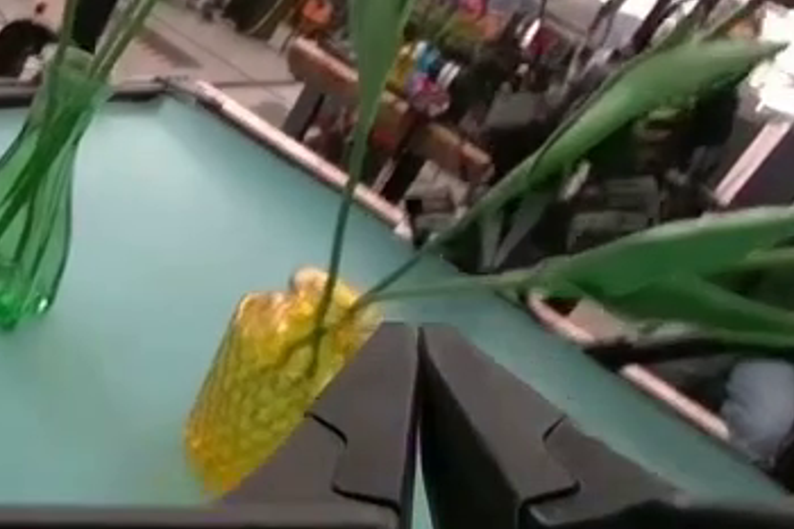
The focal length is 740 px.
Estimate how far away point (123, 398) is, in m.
0.359
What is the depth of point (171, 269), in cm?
48.8
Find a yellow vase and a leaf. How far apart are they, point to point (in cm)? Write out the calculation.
Yellow vase: pixel (266, 382), depth ~ 31.9 cm
Leaf: pixel (699, 246), depth ~ 23.2 cm
Gap in the image plane ~ 15.9 cm
Depth gap = 31.9 - 23.2 = 8.7 cm
Straight-line distance = sqrt(gap in the image plane**2 + depth gap**2) = sqrt(15.9**2 + 8.7**2) = 18.1 cm
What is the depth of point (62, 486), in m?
0.295
